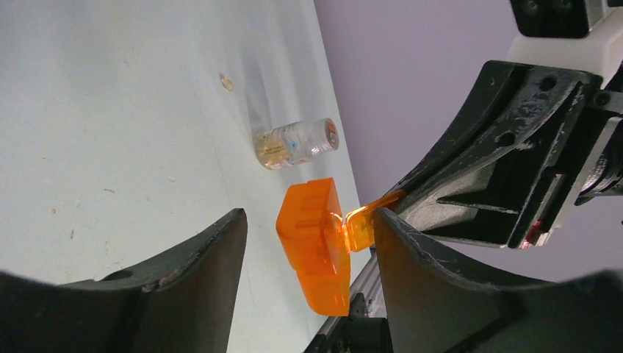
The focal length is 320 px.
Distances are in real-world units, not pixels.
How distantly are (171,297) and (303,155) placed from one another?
1.014 ft

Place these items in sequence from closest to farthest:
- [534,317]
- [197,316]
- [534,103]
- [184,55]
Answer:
[534,317]
[197,316]
[534,103]
[184,55]

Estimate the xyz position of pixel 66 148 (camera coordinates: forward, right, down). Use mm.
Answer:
(200, -158, -18)

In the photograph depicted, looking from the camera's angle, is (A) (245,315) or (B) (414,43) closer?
(A) (245,315)

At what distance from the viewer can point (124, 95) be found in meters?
0.24

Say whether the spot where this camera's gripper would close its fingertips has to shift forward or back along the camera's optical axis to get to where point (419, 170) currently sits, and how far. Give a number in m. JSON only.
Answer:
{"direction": "forward", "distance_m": 0.028}

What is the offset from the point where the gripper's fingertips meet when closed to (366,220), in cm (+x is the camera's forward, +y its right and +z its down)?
(2.1, 3.0, 0.4)

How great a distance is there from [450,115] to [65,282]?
2.329 feet

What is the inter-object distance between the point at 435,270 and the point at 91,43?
0.893 ft

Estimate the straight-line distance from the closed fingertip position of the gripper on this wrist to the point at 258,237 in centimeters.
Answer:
22.7

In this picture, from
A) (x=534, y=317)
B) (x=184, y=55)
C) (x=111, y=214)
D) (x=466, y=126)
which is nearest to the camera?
(x=534, y=317)

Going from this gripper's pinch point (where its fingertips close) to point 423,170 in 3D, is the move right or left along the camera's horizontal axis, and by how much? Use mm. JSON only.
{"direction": "right", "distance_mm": 63}

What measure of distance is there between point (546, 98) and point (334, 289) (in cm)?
13.8

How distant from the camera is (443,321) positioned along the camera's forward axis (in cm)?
7.1

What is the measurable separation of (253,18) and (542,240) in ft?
1.44

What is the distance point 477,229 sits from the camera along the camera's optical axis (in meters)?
0.19

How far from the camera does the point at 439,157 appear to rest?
177 millimetres

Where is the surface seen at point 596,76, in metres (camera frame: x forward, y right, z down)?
(0.156, 0.140, -0.050)

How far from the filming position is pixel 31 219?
0.18 meters

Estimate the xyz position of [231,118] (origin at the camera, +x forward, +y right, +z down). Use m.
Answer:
(0.362, -0.094, -0.067)

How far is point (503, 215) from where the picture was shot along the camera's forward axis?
180 millimetres

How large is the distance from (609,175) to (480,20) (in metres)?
0.59

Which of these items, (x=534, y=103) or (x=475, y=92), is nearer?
(x=534, y=103)

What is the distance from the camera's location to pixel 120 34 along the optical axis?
252 millimetres

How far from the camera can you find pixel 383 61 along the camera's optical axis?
0.74 meters

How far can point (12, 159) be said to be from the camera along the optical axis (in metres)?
0.17

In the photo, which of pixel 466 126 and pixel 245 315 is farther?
pixel 245 315
